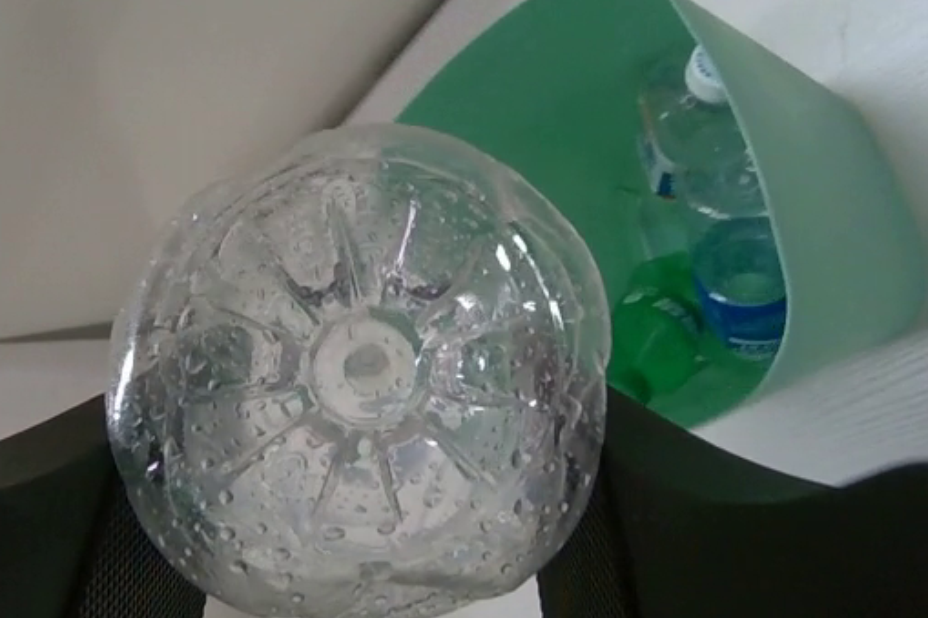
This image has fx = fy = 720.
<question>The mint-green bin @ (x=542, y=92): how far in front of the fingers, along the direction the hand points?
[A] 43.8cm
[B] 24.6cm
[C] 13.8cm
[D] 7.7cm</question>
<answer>[B]</answer>
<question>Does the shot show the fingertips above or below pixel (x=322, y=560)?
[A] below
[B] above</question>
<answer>[B]</answer>
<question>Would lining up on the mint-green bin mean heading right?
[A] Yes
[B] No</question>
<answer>[A]</answer>
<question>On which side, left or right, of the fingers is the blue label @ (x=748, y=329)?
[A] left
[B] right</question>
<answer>[B]</answer>
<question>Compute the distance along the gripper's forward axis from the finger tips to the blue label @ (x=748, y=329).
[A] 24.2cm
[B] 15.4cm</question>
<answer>[B]</answer>
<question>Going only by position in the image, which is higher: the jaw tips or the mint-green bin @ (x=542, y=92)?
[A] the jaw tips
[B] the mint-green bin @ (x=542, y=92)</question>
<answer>[B]</answer>
